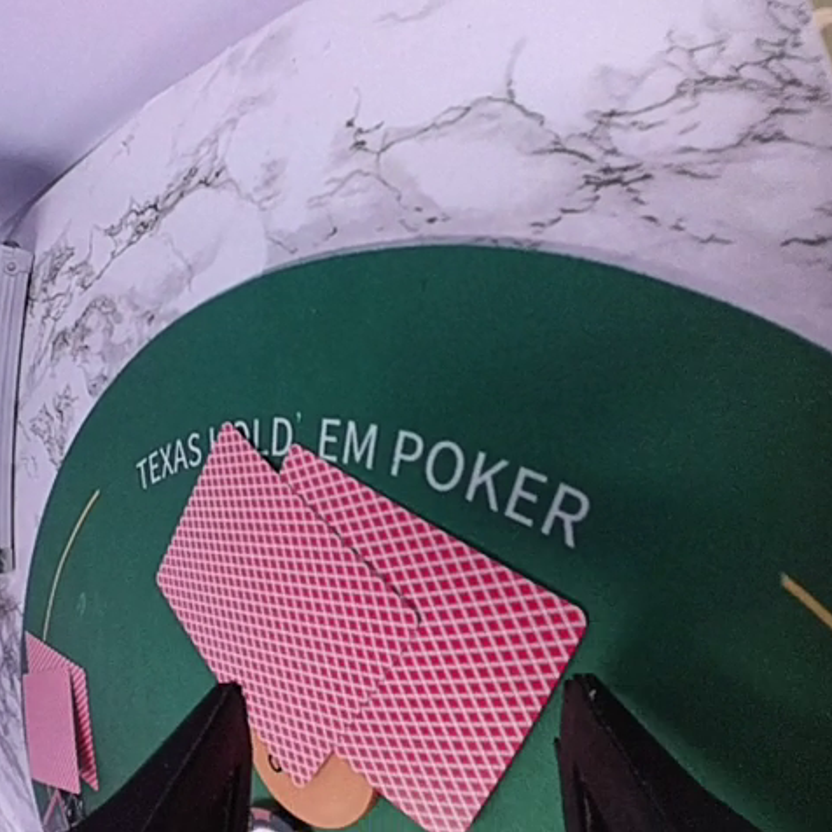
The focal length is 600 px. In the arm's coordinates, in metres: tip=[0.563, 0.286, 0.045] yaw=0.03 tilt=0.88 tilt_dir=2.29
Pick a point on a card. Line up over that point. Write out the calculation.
Card: at (287, 616)
Spot straight below the gripper: (483, 680)
Offset right in the picture ≈ -0.056 m
Offset up in the picture ≈ 0.009 m
Picture right, in the arm's axes = (cos(yaw), sin(yaw)) = (cos(0.03), sin(0.03)) = (1.000, 0.030)
Picture up, in the arm's axes = (-sin(yaw), cos(yaw)) = (-0.030, 1.000)
Move = offset right · picture right + offset up · picture up = -0.056 · (1.000, 0.030) + 0.009 · (-0.030, 1.000) = (-0.056, 0.007) m
Goal = tip + move = (0.563, 0.286) + (-0.056, 0.007) = (0.507, 0.293) m
Distance to move = √((-0.056)² + 0.007²) = 0.056 m
Lined up before moving (within 0.02 m)? 0.056 ≥ 0.02, so no
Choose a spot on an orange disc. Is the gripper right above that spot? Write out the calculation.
Orange disc: at (338, 797)
Spot straight below the gripper: (483, 680)
Offset right in the picture ≈ -0.041 m
Offset up in the picture ≈ -0.039 m
Picture right, in the arm's axes = (cos(yaw), sin(yaw)) = (cos(0.03), sin(0.03)) = (1.000, 0.030)
Picture up, in the arm's axes = (-sin(yaw), cos(yaw)) = (-0.030, 1.000)
Move = offset right · picture right + offset up · picture up = -0.041 · (1.000, 0.030) + (-0.039) · (-0.030, 1.000) = (-0.040, -0.040) m
Goal = tip + move = (0.563, 0.286) + (-0.040, -0.040) = (0.523, 0.246) m
Distance to move = √((-0.040)² + (-0.040)²) = 0.057 m
Lined up (within 0.02 m)? 0.057 ≥ 0.02, so no
